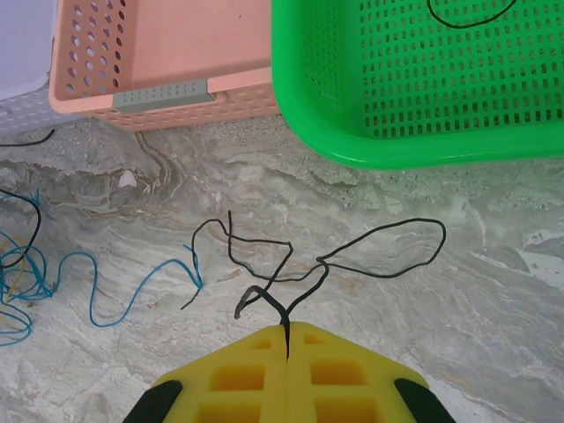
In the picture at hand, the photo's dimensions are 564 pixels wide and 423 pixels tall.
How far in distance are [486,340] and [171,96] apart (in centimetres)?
27.9

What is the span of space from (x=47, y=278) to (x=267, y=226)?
0.810 feet

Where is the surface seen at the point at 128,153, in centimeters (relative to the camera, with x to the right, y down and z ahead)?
(-15.8, -5.9, 34.9)

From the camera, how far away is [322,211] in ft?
0.932

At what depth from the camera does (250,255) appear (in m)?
0.296

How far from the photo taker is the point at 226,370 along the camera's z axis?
72 millimetres

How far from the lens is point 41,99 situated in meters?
0.316

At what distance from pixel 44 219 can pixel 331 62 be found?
0.337m

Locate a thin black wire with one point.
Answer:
(381, 276)

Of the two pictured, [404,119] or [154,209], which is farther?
[154,209]

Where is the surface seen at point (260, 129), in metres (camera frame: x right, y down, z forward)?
(-0.021, -0.074, 0.311)

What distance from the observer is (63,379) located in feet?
1.086

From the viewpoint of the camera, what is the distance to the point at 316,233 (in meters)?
0.283

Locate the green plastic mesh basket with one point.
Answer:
(352, 115)

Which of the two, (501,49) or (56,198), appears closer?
(501,49)

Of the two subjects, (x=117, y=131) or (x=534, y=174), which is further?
(x=117, y=131)

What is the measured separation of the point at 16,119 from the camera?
13.99 inches

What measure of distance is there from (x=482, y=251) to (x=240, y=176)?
20.2 cm

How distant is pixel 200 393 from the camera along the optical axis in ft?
0.198
